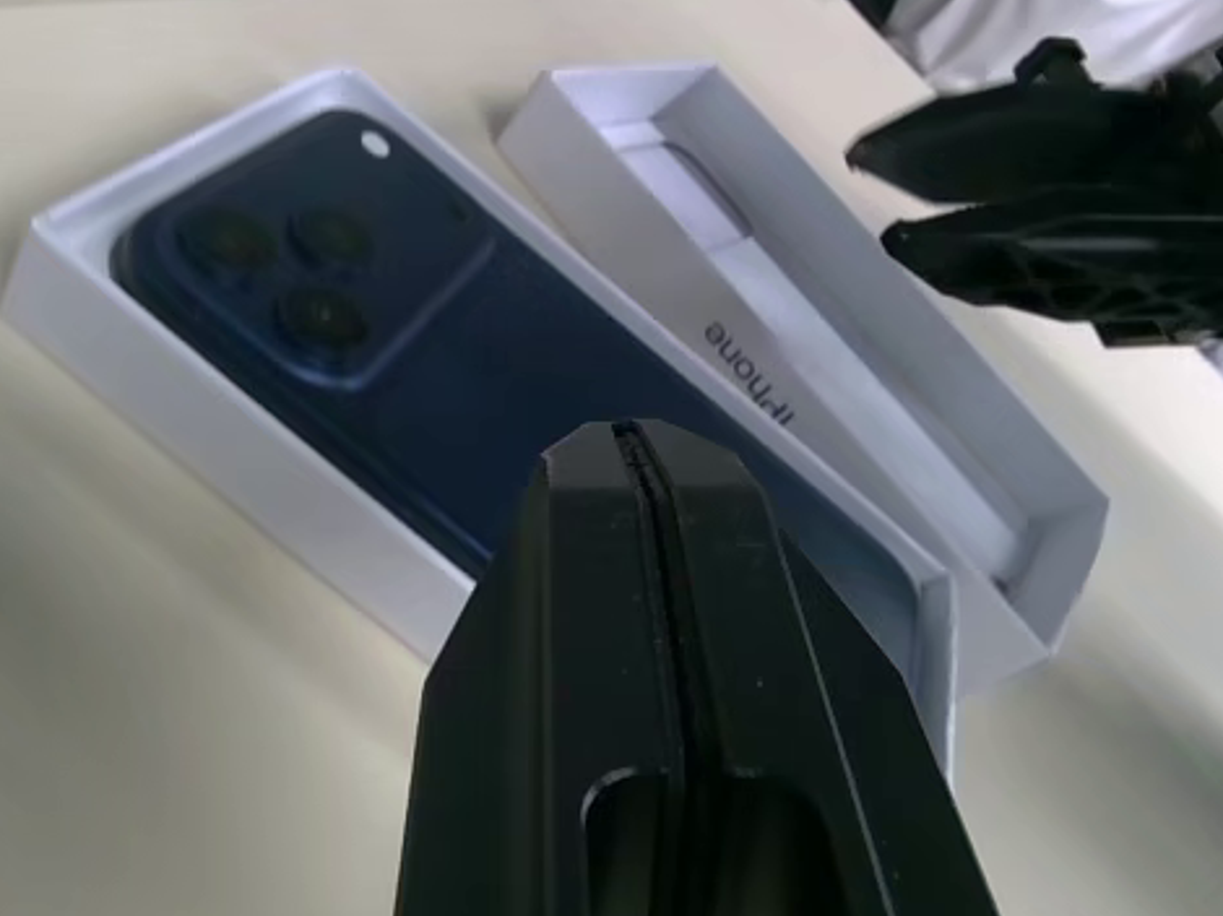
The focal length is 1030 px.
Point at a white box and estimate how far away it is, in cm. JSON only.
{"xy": [703, 173], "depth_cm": 34.1}
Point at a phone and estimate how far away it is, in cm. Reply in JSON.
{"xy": [329, 269], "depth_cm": 17.5}
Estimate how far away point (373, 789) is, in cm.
14.3
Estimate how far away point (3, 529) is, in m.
0.138
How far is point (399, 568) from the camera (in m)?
0.156
